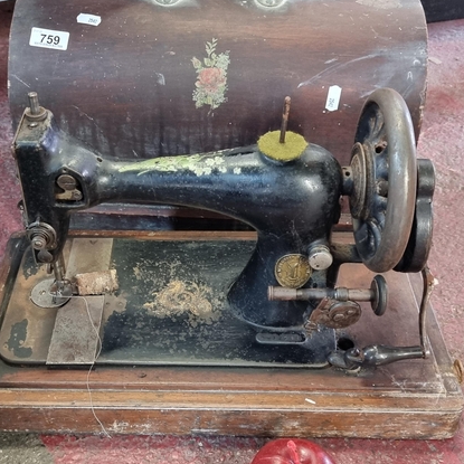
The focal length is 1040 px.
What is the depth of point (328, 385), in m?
0.995
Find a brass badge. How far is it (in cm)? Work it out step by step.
Pixel: (293, 271)
Endpoints: (275, 276), (309, 265)
Span in the image = √((309 − 275)² + (276 − 265)²) = 36 px
True span ≈ 3.4 cm
Depth = focal length × true span / span in the image = 1040 × 3.4 / 36 = 98.2 cm
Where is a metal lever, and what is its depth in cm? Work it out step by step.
Pixel: (338, 294)
Endpoints: (267, 293), (387, 295)
Span in the image = √((387 − 267)² + (295 − 293)²) = 120 px
True span ≈ 11.2 cm
Depth = focal length × true span / span in the image = 1040 × 11.2 / 120 = 97.1 cm
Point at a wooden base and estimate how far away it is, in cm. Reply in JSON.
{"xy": [218, 388], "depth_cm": 99.1}
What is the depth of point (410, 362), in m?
1.014
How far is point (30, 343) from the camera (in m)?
1.017
